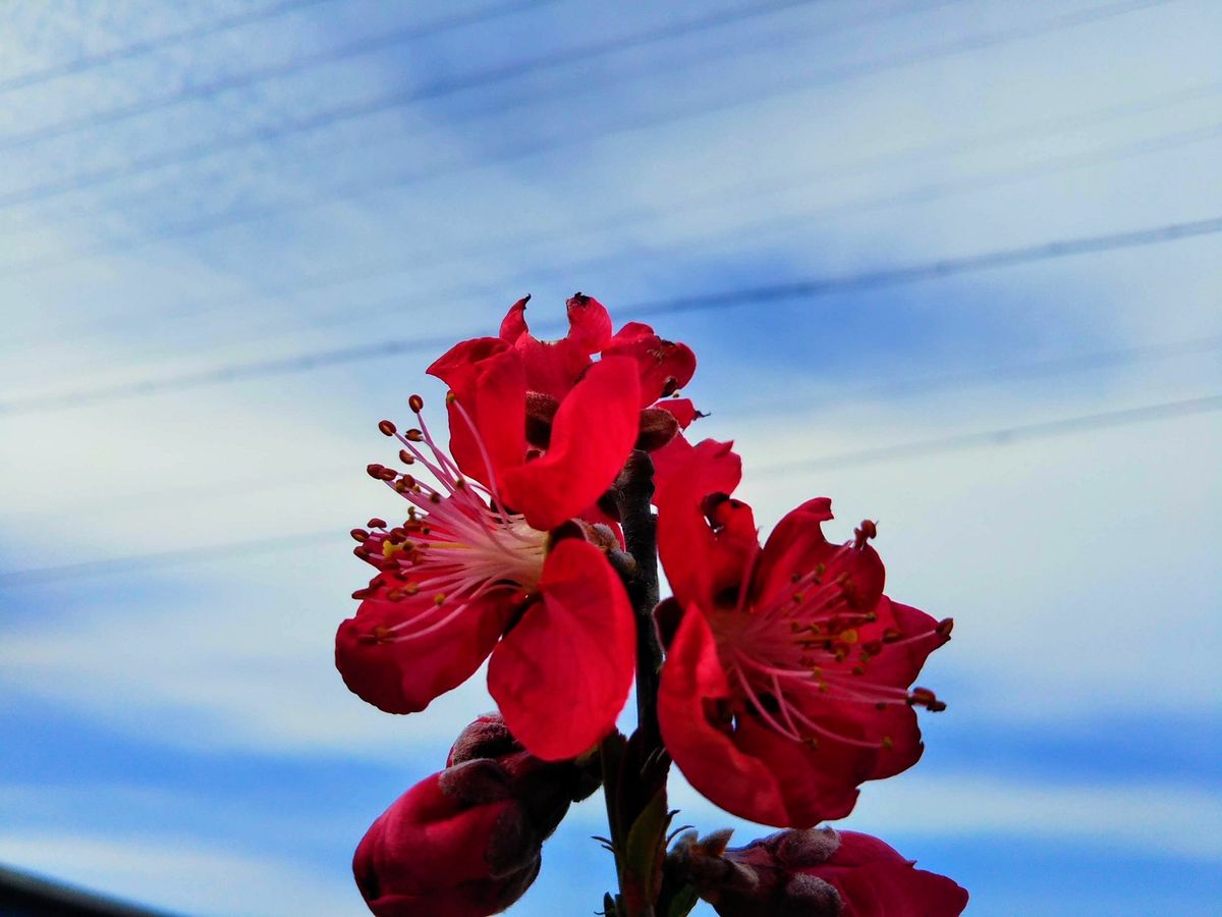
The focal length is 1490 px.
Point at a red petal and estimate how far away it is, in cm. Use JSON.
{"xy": [707, 736], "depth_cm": 11.7}
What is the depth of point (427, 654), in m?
0.136
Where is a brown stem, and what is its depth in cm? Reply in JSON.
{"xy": [643, 585], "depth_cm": 13.6}
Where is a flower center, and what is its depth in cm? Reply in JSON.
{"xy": [447, 534], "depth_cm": 14.1}
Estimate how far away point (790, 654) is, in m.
0.134
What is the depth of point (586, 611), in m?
0.126
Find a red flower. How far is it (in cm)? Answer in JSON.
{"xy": [505, 557], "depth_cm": 13.8}
